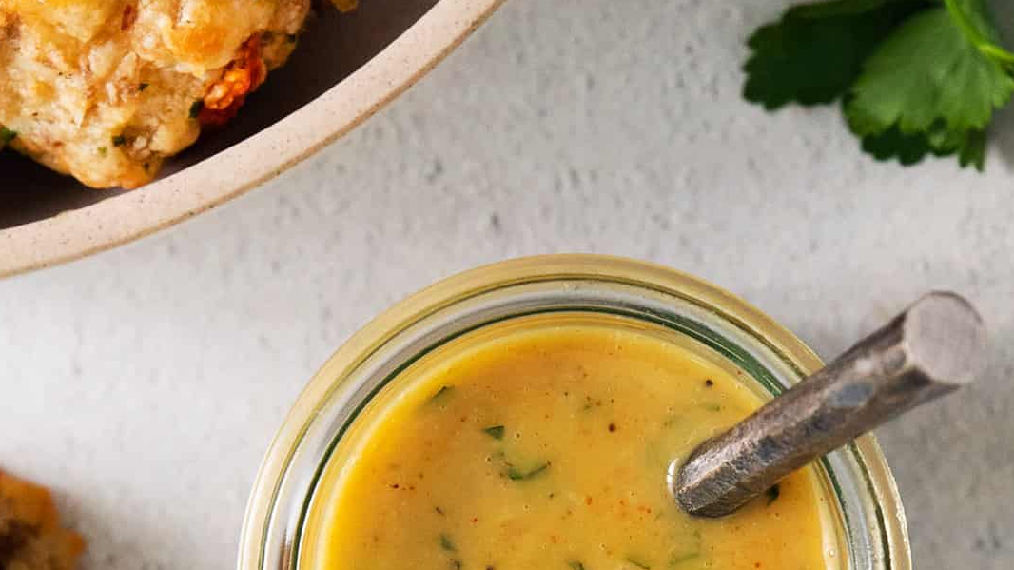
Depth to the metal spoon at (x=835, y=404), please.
298 millimetres
